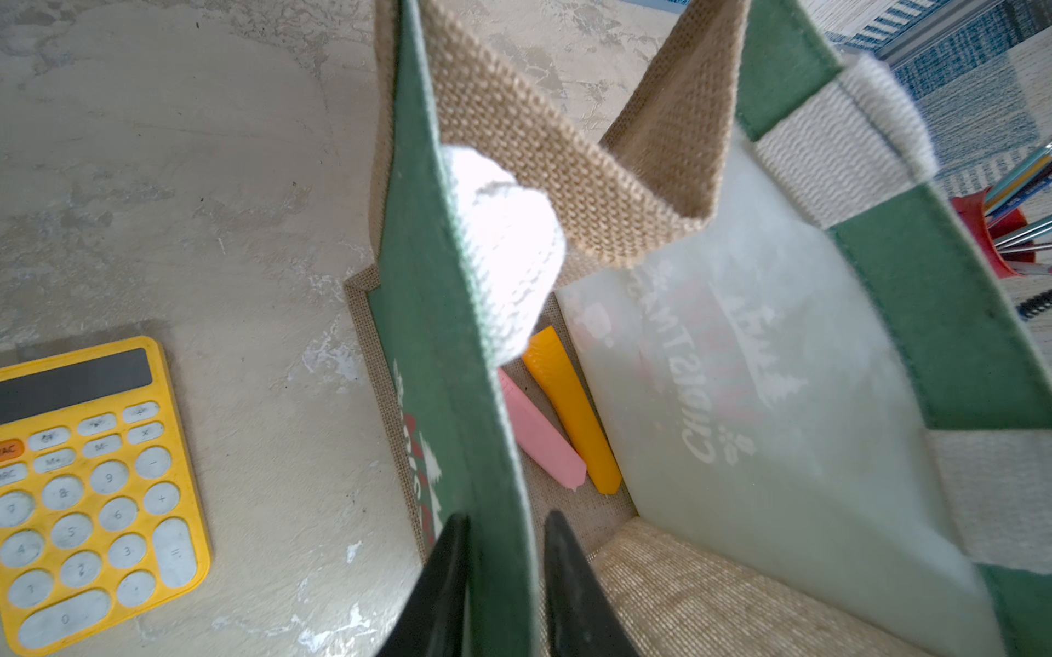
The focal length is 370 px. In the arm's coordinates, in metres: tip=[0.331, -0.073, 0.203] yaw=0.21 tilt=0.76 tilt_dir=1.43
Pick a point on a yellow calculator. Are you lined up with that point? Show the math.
Yellow calculator: at (104, 541)
Where the gripper would land, going straight down: (428, 453)
Gap right in the image ≈ -0.170 m
Gap up in the image ≈ -0.036 m
Image right, in the arm's axes = (cos(yaw), sin(yaw)) = (cos(0.21), sin(0.21)) = (0.978, 0.208)
Image up, in the arm's axes = (-sin(yaw), cos(yaw)) = (-0.208, 0.978)
Move = gap right * image right + gap up * image up = -0.170 * (0.978, 0.208) + (-0.036) * (-0.208, 0.978) = (-0.159, -0.071) m
New position = tip + move = (0.331, -0.073) + (-0.159, -0.071) = (0.172, -0.144) m
Distance to move = sqrt((-0.159)^2 + (-0.071)^2) = 0.174 m
Lined up (within 0.02 m)? 0.174 >= 0.02, so no
